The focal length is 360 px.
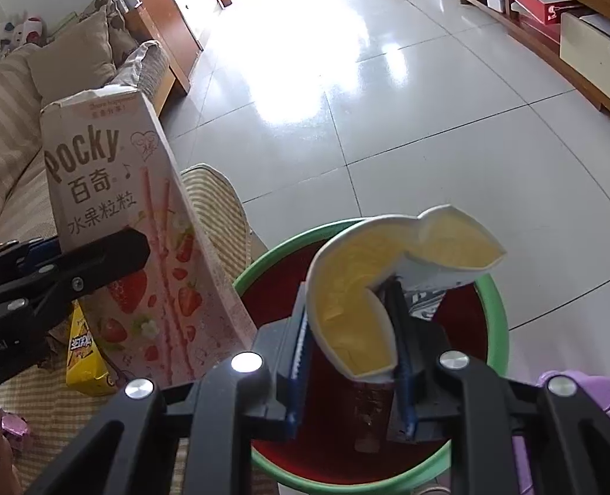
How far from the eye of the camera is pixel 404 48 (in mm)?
1275

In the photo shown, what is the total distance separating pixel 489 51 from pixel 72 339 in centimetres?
145.4

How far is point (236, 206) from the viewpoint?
1.560 ft

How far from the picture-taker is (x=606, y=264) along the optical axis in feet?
1.824

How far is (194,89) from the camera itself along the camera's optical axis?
180.7 cm

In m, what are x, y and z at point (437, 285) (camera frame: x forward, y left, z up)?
(0.111, -0.043, -0.013)

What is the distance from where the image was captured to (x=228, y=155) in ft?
4.162

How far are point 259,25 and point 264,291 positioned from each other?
7.764ft

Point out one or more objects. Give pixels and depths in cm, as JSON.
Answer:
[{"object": "tiled floor", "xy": [440, 139], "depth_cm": 92.4}, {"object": "crushed paper cup", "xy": [370, 297], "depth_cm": 9.7}]

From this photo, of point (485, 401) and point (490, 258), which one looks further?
point (490, 258)

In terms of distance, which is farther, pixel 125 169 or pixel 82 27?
pixel 82 27

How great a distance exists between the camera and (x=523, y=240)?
676 millimetres

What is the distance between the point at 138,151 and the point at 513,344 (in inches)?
26.51

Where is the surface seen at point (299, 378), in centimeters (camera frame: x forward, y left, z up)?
(8.4, 0.2, -3.2)

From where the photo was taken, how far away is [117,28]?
1.341 meters

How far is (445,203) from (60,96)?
1.648 meters

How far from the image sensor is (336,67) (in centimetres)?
136.1
